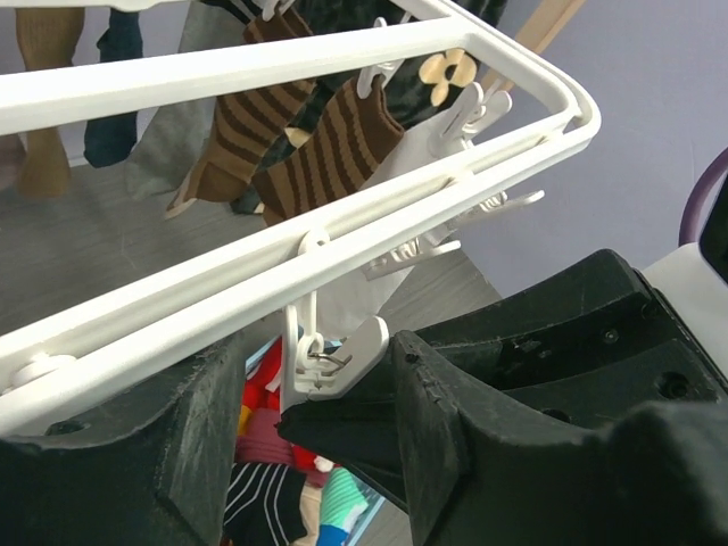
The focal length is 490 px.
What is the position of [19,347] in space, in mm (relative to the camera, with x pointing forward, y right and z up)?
(86, -64, -14)

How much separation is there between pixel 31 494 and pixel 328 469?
1.660ft

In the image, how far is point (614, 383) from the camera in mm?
147

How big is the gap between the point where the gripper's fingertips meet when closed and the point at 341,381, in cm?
2.0

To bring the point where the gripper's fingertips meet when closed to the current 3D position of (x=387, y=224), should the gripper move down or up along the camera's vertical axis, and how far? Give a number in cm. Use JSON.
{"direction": "up", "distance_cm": 3.3}

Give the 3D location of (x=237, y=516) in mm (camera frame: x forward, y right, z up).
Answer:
(471, -125, -240)

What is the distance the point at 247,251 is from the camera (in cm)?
12.1

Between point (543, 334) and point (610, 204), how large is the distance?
2.237 ft

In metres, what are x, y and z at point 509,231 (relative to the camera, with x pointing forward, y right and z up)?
(0.890, 0.254, 0.073)

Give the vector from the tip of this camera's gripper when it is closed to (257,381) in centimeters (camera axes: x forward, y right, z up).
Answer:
(42.4, -11.1, -11.0)

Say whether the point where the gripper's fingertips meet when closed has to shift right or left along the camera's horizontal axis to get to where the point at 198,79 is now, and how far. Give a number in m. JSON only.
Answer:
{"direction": "left", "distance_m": 0.044}

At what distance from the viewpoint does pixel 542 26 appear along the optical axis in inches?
15.88

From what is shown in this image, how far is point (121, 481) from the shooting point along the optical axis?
0.057m

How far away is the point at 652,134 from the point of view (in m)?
0.692

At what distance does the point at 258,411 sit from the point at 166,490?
50.0cm

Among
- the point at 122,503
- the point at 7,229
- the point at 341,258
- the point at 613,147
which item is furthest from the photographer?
the point at 613,147

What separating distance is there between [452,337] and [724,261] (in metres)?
0.088

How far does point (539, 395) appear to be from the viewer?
0.154 metres

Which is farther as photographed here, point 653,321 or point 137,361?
point 653,321

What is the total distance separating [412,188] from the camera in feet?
0.548

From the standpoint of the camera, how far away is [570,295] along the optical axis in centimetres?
16.9

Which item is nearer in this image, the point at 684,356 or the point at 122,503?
the point at 122,503

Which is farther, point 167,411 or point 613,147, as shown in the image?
point 613,147

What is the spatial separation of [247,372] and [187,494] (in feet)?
1.635

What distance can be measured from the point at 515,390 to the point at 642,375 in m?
0.035

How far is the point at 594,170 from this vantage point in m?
0.757

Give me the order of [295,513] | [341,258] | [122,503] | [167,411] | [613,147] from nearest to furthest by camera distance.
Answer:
[122,503] → [167,411] → [341,258] → [295,513] → [613,147]
